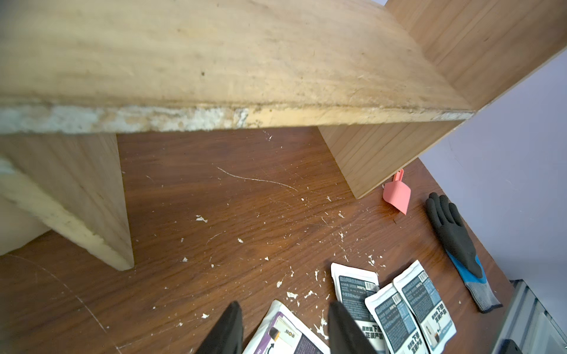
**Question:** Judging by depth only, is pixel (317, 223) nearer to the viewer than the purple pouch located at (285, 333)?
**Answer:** no

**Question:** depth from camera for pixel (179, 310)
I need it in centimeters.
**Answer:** approx. 22.0 cm

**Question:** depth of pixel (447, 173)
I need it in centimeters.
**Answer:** approx. 56.4 cm

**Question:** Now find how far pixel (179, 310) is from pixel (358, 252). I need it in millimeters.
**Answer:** approx. 280 mm

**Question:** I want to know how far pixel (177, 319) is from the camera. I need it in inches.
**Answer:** approx. 8.5 in

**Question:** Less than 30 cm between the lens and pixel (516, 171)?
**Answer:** no

